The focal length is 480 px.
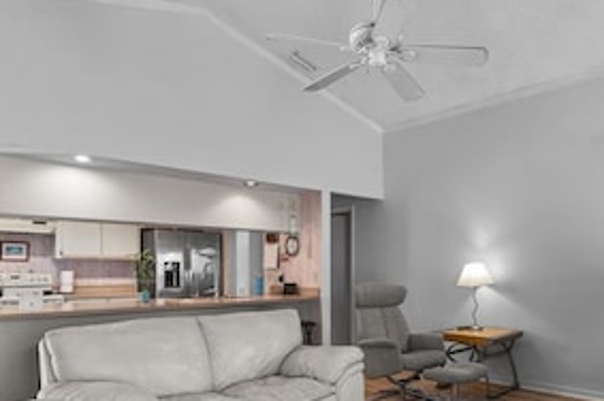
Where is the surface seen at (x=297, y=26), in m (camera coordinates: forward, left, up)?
(4.47, -0.05, 1.42)

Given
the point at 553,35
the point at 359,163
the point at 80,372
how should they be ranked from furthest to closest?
the point at 359,163
the point at 553,35
the point at 80,372

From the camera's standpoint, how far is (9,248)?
6.03 metres

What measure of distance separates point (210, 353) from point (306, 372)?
2.11 feet

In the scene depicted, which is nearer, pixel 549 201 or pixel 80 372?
pixel 80 372

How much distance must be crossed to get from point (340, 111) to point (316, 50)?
3.44 ft

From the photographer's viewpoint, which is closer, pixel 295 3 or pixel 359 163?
pixel 295 3

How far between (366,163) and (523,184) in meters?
1.98

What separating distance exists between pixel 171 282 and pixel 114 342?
2904 millimetres

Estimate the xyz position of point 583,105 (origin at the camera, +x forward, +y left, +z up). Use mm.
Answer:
(4065, -2531, 826)

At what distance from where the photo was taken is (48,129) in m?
3.95

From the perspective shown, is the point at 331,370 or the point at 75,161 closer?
the point at 331,370

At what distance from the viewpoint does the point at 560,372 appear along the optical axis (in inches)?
153

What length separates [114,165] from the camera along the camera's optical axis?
4.40m

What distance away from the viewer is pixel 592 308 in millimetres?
3743

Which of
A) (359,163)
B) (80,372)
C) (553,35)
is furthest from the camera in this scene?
(359,163)

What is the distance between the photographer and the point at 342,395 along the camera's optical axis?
3.05 m

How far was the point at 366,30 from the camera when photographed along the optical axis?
262cm

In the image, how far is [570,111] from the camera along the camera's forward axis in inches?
163

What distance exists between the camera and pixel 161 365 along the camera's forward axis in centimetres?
292

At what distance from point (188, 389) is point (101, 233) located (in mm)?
3586

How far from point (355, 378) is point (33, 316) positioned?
2.33 meters

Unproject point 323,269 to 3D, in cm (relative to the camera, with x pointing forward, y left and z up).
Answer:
(541, -30, -83)
